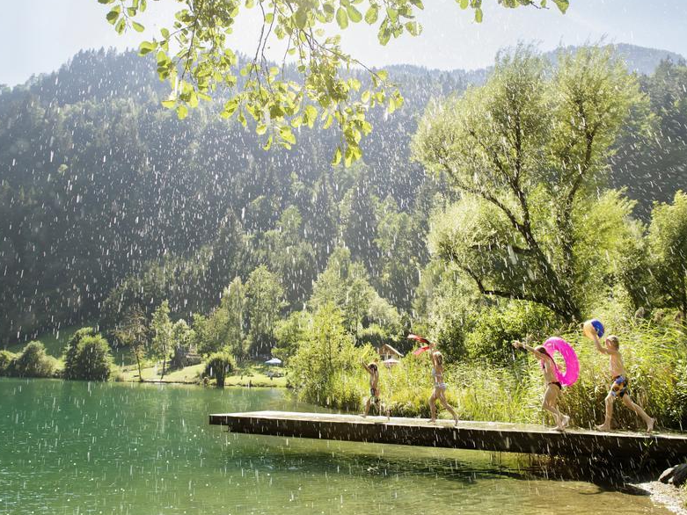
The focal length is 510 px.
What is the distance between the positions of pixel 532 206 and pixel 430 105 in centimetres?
701

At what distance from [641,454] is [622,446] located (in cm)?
37

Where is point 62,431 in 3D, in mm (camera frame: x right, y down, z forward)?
(-11573, 7166, 20774)

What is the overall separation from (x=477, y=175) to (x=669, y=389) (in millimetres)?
13104

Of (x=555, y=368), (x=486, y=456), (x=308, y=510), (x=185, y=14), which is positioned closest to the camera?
(x=185, y=14)

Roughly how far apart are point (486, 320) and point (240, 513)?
18.1 m

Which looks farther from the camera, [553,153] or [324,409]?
[324,409]

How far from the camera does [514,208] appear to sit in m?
23.9

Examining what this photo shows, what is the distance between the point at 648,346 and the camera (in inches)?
474

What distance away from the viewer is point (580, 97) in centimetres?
2148

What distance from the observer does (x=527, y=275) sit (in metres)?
22.3

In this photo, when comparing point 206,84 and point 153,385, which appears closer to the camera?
point 206,84

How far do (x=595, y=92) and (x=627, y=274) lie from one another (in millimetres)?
17606

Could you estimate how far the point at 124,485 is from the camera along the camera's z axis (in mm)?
11095

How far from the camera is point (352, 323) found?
233 feet

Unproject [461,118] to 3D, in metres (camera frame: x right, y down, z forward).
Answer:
(5.37, -6.35, 23.18)

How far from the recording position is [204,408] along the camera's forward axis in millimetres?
32260

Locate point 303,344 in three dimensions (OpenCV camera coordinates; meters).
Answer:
(-2.55, 5.63, 32.48)

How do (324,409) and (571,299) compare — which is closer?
(571,299)

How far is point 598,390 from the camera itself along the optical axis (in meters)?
11.9

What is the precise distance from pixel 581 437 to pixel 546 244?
13836 mm

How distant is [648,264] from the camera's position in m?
33.8

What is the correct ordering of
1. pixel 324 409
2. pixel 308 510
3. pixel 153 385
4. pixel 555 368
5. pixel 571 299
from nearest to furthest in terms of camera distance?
pixel 308 510, pixel 555 368, pixel 571 299, pixel 324 409, pixel 153 385
